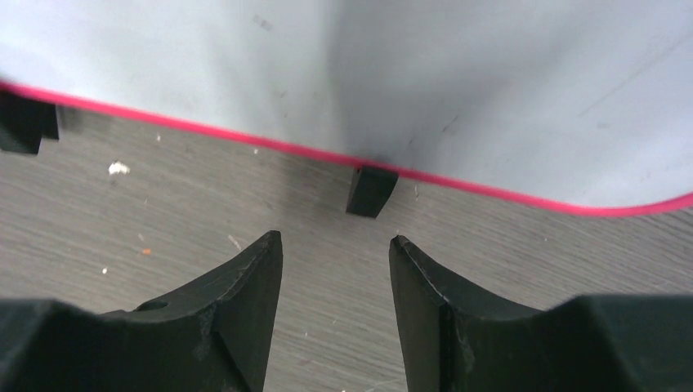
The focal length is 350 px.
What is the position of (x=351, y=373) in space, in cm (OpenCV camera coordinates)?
(0.6, 10.7, 21.8)

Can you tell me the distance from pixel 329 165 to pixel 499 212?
0.086m

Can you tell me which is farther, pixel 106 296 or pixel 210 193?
pixel 106 296

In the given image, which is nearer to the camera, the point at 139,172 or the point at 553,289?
the point at 139,172

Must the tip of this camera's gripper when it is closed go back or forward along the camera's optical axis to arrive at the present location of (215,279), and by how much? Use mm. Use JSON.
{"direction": "back", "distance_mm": 54}

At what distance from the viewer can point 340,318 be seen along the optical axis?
0.201m

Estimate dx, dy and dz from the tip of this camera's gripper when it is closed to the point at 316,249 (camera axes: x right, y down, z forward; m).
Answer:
(-0.010, 0.007, 0.033)

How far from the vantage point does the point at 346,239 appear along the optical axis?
0.590 ft

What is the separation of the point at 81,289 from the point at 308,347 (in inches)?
5.23

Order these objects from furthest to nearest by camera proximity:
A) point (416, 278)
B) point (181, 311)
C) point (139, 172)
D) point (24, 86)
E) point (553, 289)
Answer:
point (553, 289) > point (139, 172) > point (24, 86) > point (416, 278) > point (181, 311)

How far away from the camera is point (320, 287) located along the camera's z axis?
0.192m

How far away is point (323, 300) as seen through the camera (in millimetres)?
195

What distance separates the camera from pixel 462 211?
172 mm

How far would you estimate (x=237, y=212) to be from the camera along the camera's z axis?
0.575 ft

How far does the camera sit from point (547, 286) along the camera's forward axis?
18.8 centimetres

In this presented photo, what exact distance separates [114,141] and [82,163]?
2.1 cm

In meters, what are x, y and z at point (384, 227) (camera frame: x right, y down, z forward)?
(0.021, 0.013, 0.176)

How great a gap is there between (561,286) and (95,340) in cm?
21.0

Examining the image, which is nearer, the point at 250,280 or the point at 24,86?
the point at 250,280

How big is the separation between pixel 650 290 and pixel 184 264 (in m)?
0.250

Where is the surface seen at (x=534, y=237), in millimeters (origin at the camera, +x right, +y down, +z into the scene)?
(97, 18, 177)

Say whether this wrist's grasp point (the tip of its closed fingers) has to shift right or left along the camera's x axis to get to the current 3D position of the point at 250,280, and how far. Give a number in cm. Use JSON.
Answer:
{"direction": "left", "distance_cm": 2.2}

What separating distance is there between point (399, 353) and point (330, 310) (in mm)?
51

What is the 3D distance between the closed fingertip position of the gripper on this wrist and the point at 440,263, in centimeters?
6.6

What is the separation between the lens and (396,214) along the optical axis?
173mm

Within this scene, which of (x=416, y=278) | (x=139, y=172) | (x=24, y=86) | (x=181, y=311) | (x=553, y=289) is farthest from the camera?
(x=553, y=289)

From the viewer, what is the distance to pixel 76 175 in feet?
0.555
